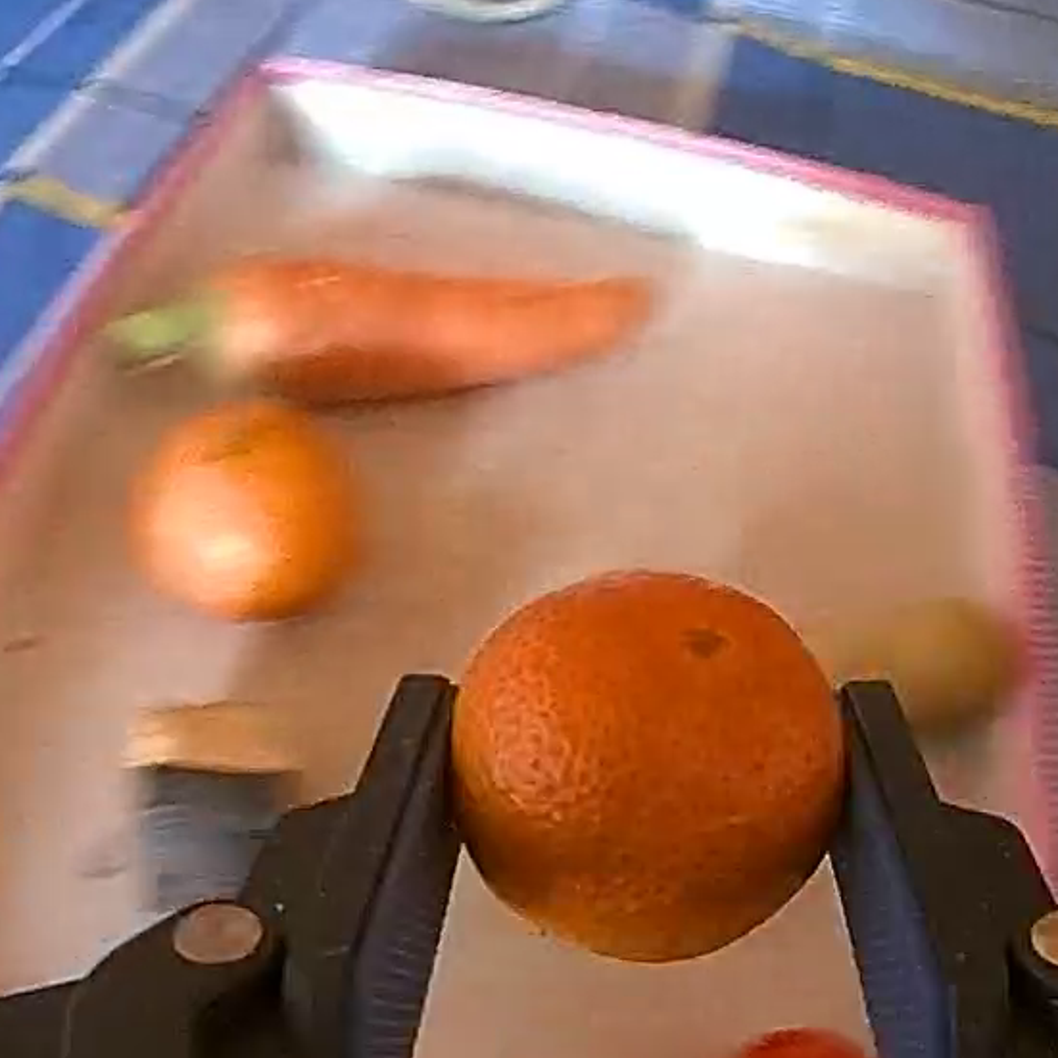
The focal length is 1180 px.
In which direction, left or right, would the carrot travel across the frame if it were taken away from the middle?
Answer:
Left.
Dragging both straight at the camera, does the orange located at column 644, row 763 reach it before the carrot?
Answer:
Yes.
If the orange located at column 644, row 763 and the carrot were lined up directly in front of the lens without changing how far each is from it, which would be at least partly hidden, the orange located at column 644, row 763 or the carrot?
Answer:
The carrot.
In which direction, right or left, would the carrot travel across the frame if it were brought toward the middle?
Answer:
Right.
